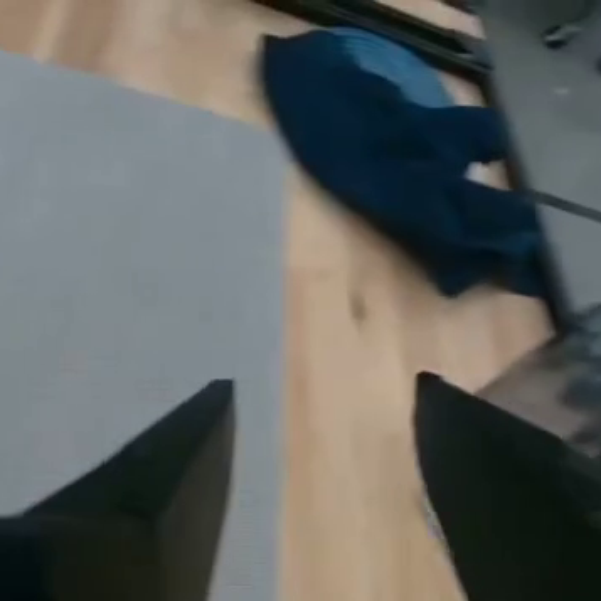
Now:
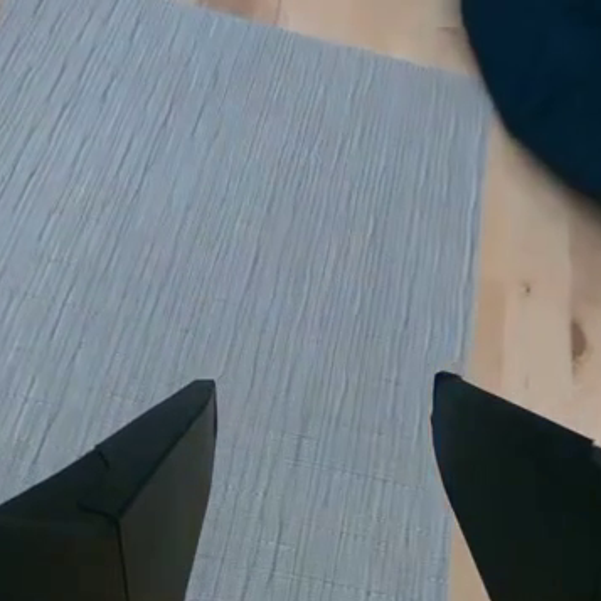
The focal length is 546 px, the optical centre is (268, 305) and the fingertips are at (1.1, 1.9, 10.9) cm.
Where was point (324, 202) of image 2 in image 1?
[162, 216]
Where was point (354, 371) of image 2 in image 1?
[198, 335]
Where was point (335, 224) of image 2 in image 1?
[173, 232]
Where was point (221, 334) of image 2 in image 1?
[86, 313]
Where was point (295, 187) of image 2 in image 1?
[138, 204]
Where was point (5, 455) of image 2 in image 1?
out of view
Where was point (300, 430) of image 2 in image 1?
[161, 379]
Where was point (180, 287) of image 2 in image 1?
[47, 277]
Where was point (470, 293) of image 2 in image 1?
[282, 278]
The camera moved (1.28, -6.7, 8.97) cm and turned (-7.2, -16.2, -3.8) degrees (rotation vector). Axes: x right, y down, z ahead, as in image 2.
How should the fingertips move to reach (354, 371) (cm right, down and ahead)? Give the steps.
Same point in image 1: (198, 335)
Lens distortion: small
Without the rotation = (198, 335) rotated by (7.2, 16.2, 3.8) degrees = (354, 266)
Parallax in y = 266 - 371 = -105 px
Pixels from centre = 266 - 305 = -39 px
Depth = (focal length * move down - pixels from centre * move ahead) / parallax = (546 * (-6.7) - (-39) * 8.97) / (-105) = (-3658.2 - (-349.83)) / (-105) = -3308.37 / (-105) = 31.5 cm
Right of the camera = (x - centre x) * depth / focal length = (354 - 268) * 31.5 / 546 = 5.0 cm
Down from the camera = (y - centre y) * depth / focal length = (371 - 305) * 31.5 / 546 = 3.8 cm
From the fingertips = (right, down, depth) - fingertips = (5.0, 3.8, 31.5) - (1.1, 1.9, 10.9) = (3.9, 1.9, 20.6) cm
If I closed now, would that point be between the fingertips? no
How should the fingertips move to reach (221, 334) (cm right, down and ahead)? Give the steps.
Same point in image 1: (86, 313)
Lens distortion: small
Without the rotation = (86, 313) rotated by (7.2, 16.2, 3.8) degrees = (248, 238)
Parallax in y = 238 - 334 = -96 px
Pixels from centre = 238 - 305 = -67 px
Depth = (focal length * move down - pixels from centre * move ahead) / parallax = (546 * (-6.7) - (-67) * 8.97) / (-96) = (-3658.2 - (-600.99)) / (-96) = -3057.21 / (-96) = 31.8 cm
Right of the camera = (x - centre x) * depth / focal length = (221 - 268) * 31.8 / 546 = -2.7 cm
Down from the camera = (y - centre y) * depth / focal length = (334 - 305) * 31.8 / 546 = 1.7 cm
From the fingertips = (right, down, depth) - fingertips = (-2.7, 1.7, 31.8) - (1.1, 1.9, 10.9) = (-3.8, -0.2, 20.9) cm
If I closed now, would that point be between the fingertips? no
